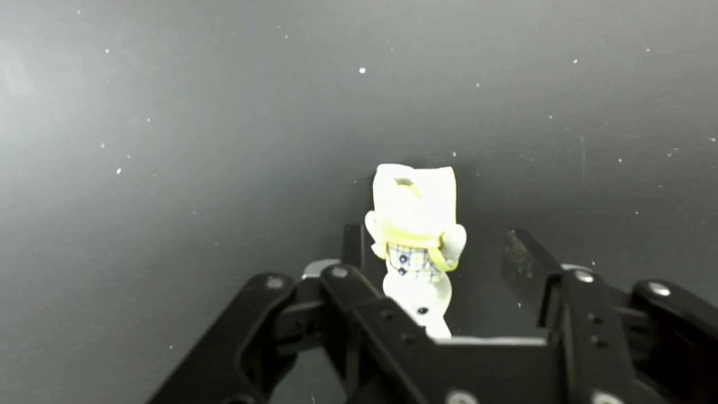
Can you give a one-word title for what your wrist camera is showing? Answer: Figurine
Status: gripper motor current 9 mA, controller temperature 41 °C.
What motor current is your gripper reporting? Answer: My gripper motor current is reported as 9 mA.
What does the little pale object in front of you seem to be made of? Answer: Probably plastic
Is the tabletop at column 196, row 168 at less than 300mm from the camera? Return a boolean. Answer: true
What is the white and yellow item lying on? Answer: A dark grey surface
